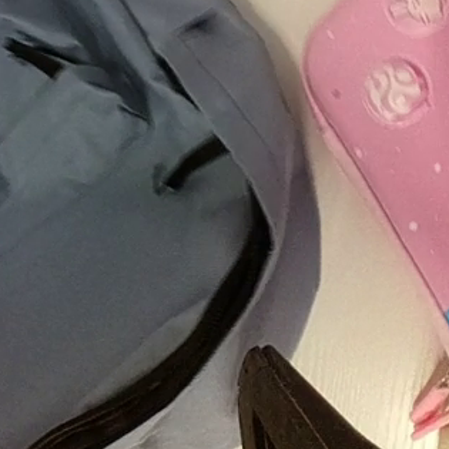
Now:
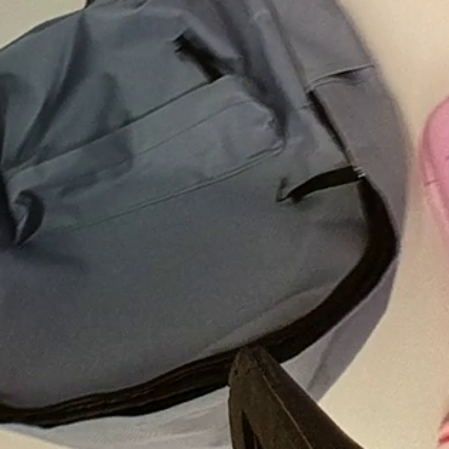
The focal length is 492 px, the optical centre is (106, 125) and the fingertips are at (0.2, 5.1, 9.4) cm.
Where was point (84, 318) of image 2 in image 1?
[1, 366]
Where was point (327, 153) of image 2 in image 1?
[192, 124]
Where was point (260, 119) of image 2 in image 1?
[110, 106]
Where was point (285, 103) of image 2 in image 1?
[139, 78]
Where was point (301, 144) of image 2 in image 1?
[167, 120]
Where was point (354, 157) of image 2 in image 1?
[217, 126]
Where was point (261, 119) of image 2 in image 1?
[112, 106]
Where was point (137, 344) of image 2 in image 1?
[52, 388]
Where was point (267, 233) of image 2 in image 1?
[154, 232]
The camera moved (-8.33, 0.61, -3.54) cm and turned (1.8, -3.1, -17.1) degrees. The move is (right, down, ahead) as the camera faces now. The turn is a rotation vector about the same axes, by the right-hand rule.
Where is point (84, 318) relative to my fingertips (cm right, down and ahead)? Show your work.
In image 1: (1, 366)
Lens distortion: too large to triangulate
Depth ≈ 30.4 cm
Right of the camera ≈ -1.4 cm
Down from the camera ≈ 12.6 cm
From the fingertips = (right, down, depth) − fingertips = (-1.4, 12.6, 30.4) − (0.2, 5.1, 9.4) = (-1.6, 7.5, 21.0) cm
Would closing now pinch that exact spot? no
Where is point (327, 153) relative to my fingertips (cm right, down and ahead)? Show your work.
In image 1: (192, 124)
Lens distortion: too large to triangulate
Depth ≈ 29.0 cm
Right of the camera ≈ 14.0 cm
Down from the camera ≈ 1.8 cm
From the fingertips = (right, down, depth) − fingertips = (14.0, 1.8, 29.0) − (0.2, 5.1, 9.4) = (13.8, -3.3, 19.6) cm
Would closing now pinch that exact spot? no
